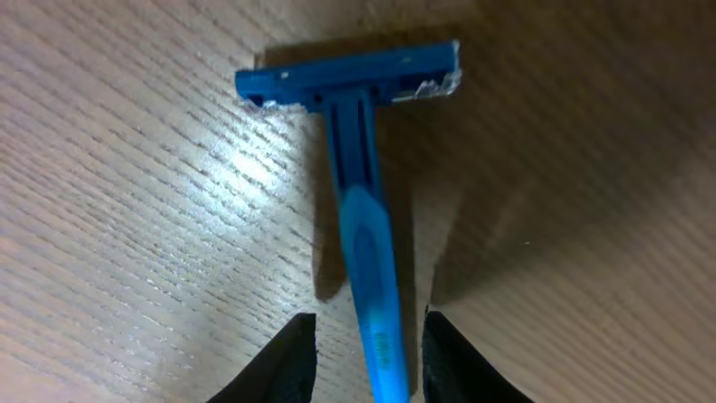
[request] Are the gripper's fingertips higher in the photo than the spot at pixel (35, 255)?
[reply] No.
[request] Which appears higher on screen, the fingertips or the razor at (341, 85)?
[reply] The razor at (341, 85).
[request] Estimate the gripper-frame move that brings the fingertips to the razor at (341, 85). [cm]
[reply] Left: 0.3 cm, then up: 6.2 cm, then forward: 0.2 cm.
